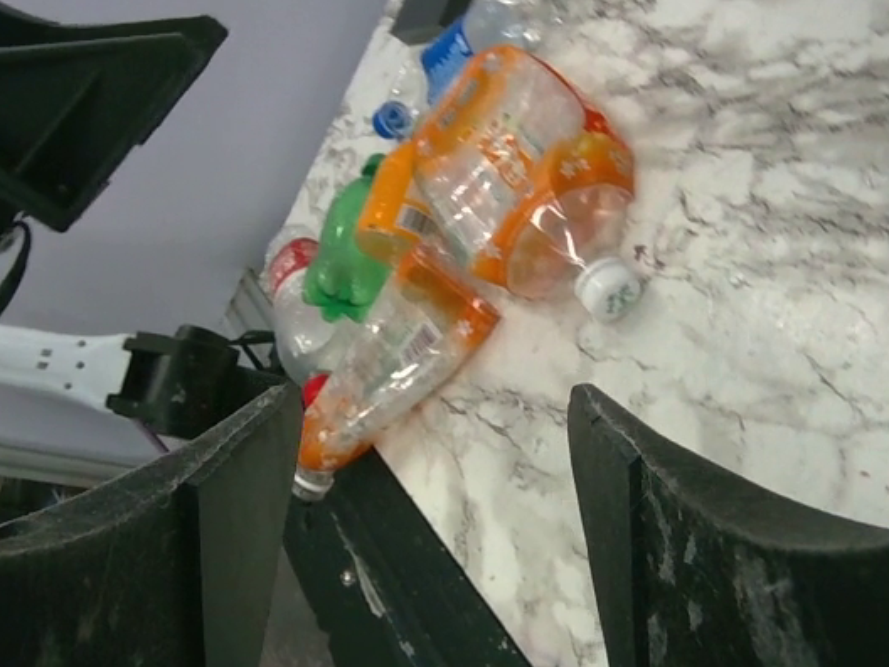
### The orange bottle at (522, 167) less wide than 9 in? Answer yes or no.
Yes.

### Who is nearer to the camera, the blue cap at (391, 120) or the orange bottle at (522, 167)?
The orange bottle is in front.

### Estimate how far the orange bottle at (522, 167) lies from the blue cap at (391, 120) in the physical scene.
Roughly 9.9 in in a straight line.

